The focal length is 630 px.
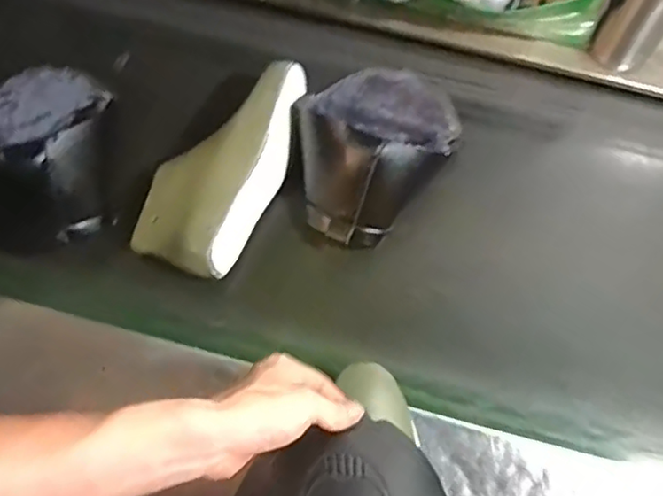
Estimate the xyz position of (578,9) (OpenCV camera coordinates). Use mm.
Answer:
(303, -293, 772)

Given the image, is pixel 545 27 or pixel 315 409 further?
pixel 545 27

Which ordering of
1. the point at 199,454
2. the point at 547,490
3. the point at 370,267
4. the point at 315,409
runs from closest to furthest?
the point at 199,454
the point at 315,409
the point at 547,490
the point at 370,267

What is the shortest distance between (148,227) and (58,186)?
98mm

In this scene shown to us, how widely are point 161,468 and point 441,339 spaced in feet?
1.420

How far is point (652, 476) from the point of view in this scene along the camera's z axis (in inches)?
24.09

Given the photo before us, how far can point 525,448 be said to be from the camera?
0.605m

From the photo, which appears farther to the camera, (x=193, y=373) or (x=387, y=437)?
(x=193, y=373)

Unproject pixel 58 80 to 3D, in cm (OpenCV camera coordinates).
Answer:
(-34.8, -21.5, 80.4)

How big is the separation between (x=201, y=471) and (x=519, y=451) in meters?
0.329

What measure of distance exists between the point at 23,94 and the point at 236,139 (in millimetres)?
322

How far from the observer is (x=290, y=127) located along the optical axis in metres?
0.716

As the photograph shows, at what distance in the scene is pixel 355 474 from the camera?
474 mm

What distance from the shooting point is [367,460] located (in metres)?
0.487

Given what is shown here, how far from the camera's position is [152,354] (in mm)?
625

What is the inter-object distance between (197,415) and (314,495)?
11.4 cm

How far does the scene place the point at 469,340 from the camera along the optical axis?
774 mm

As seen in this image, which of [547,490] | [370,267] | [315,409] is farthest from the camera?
[370,267]

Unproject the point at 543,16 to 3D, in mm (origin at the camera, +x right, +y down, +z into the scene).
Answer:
(264, -288, 782)

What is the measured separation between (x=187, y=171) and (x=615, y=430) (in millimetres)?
520

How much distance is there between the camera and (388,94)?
0.806 meters

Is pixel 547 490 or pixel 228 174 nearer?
pixel 547 490

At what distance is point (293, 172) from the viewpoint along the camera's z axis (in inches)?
28.89
